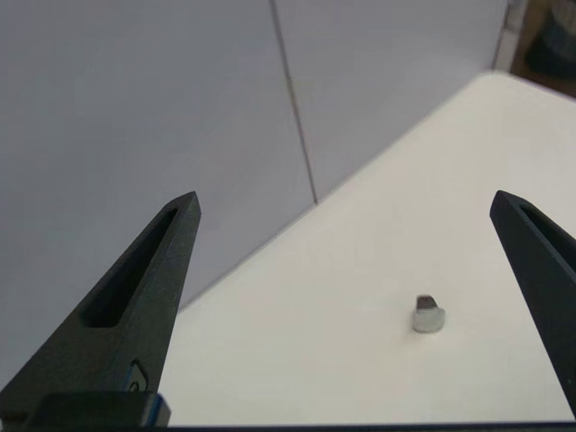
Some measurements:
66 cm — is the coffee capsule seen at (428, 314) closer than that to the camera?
yes
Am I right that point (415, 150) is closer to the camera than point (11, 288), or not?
no
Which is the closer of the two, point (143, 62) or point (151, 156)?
point (143, 62)
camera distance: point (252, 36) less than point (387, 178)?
yes
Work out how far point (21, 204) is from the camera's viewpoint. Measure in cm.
28.8 cm
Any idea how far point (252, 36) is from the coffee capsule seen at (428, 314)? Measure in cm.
30.2 cm
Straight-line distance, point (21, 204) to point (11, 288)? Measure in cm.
7.6 cm
